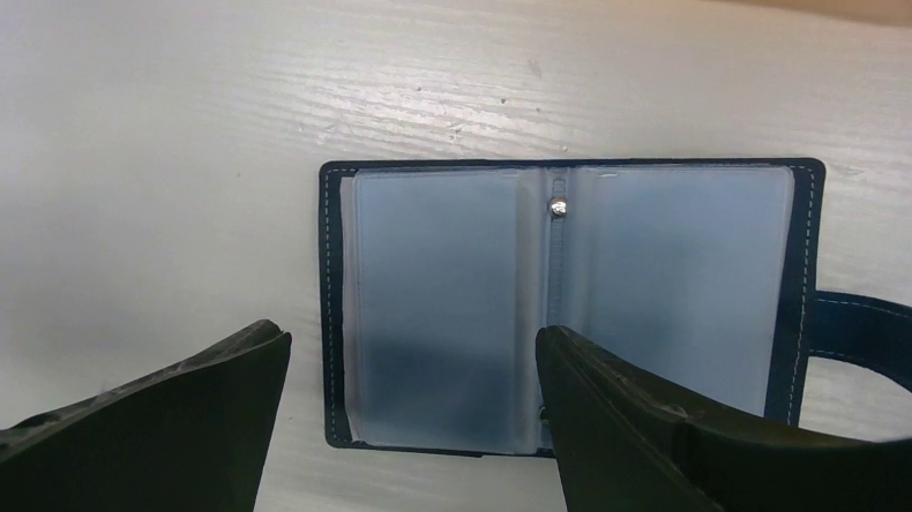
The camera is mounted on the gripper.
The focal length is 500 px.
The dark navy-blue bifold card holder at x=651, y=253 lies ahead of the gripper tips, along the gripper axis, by 25 mm.
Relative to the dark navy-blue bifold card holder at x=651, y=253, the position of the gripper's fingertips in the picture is lower.
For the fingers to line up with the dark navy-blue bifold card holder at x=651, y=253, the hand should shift 77 mm right.
